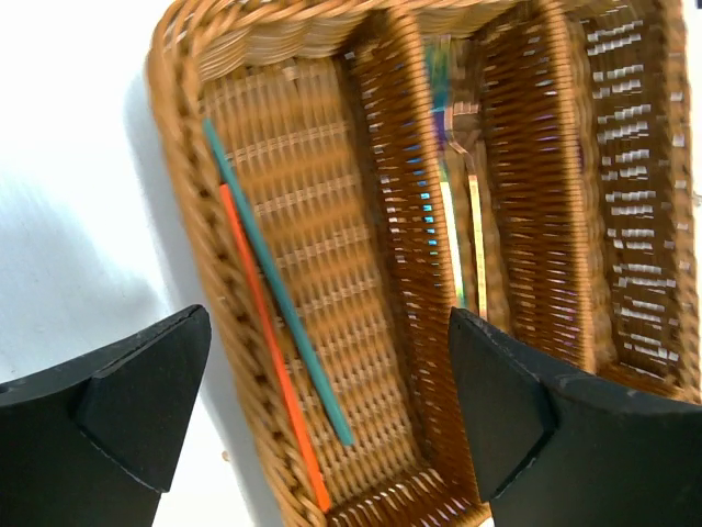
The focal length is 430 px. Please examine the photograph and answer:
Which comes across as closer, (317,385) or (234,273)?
(234,273)

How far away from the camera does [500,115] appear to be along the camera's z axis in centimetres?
25.0

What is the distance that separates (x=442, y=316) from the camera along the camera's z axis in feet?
0.707

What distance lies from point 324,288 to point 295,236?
33 mm

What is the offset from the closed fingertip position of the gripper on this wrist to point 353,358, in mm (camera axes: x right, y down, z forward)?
(12, 36, 99)

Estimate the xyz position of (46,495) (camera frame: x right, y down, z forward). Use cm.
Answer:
(-5.0, 3.8, 7.2)

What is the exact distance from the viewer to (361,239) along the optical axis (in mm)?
239

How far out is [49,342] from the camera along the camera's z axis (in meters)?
0.195

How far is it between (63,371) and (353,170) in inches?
6.80

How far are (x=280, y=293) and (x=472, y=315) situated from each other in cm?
11.4

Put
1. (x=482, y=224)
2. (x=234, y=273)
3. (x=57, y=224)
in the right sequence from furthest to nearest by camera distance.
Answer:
(x=482, y=224)
(x=57, y=224)
(x=234, y=273)

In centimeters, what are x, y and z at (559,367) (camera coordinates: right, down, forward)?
(4.6, 2.1, 9.1)

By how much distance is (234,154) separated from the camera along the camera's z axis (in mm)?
205

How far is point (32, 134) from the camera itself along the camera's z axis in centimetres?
18.3

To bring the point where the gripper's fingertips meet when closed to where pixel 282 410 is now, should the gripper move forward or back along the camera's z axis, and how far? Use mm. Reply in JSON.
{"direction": "forward", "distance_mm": 29}

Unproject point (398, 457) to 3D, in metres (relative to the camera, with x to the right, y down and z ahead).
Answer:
(0.035, 0.120, 0.271)

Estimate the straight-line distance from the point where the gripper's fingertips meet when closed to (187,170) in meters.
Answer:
0.071

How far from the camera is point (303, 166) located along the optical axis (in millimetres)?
219

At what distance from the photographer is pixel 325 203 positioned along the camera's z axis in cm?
22.8

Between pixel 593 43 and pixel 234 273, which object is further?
pixel 593 43

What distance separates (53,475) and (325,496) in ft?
0.670

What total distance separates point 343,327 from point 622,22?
24.9 cm

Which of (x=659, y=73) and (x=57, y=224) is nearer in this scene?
(x=57, y=224)

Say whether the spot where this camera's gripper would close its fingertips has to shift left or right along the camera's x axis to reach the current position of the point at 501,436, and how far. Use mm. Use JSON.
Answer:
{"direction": "right", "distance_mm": 42}

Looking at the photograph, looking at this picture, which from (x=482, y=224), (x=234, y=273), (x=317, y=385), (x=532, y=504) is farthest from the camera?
(x=482, y=224)

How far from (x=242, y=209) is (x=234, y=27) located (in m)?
0.079

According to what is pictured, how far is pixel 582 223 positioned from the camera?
0.756 ft
